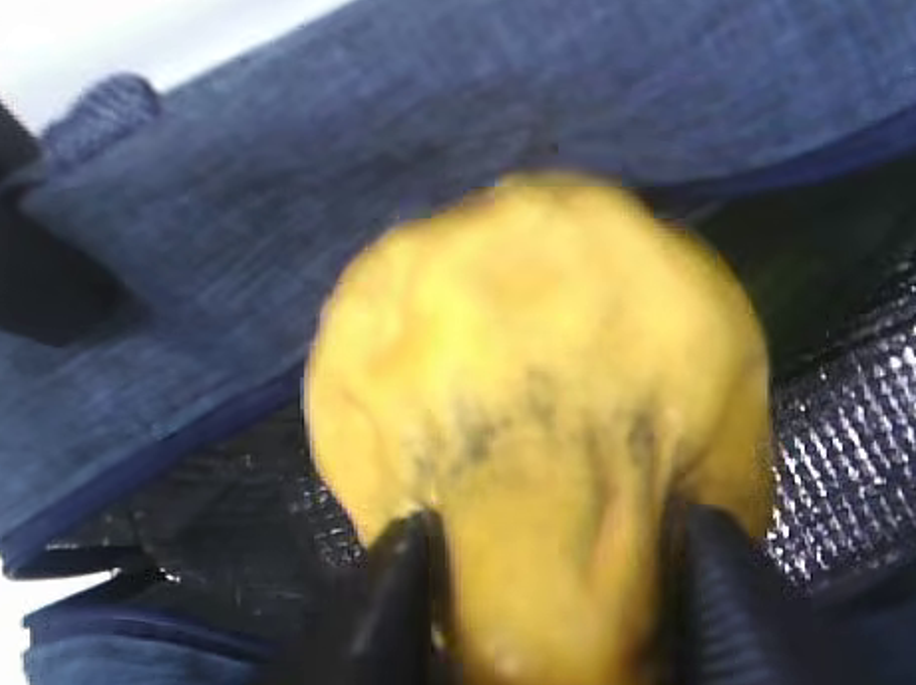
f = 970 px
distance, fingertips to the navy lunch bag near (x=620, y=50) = 6.4 centimeters
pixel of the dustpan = not in the image
